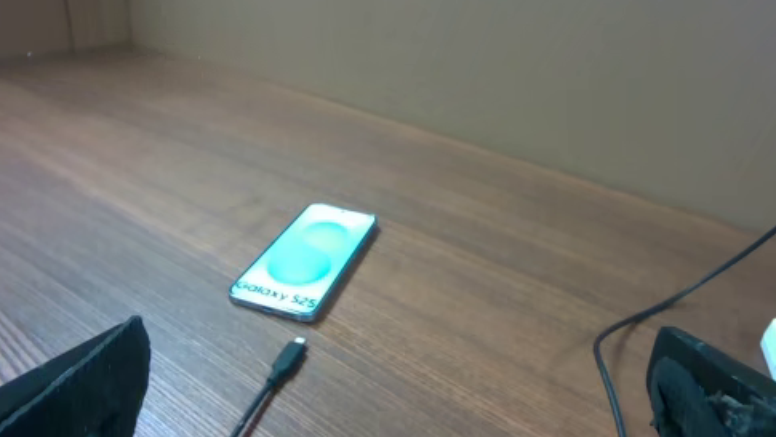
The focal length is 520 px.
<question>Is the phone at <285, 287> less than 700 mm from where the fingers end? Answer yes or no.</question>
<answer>yes</answer>
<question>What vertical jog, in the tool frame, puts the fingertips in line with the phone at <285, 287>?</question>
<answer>down: 171 mm</answer>
